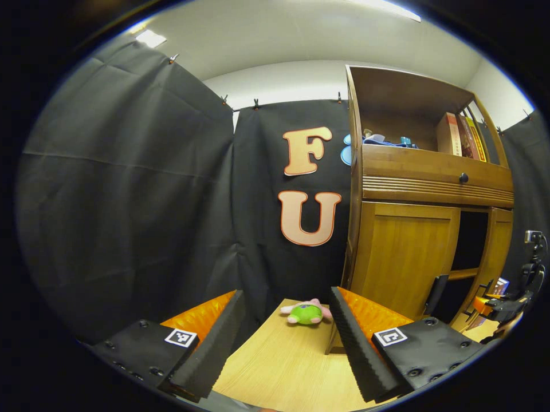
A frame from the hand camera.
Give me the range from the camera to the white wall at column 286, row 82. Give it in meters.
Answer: Approx. 1.182m.
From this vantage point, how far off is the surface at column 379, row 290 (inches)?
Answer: Approx. 14.5in.
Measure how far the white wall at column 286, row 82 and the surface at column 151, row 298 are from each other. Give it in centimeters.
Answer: Approx. 179.5cm.
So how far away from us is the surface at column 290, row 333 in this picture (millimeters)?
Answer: Approx. 608mm.
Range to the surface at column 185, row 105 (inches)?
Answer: Approx. 29.3in.
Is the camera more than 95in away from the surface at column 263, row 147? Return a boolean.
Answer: False
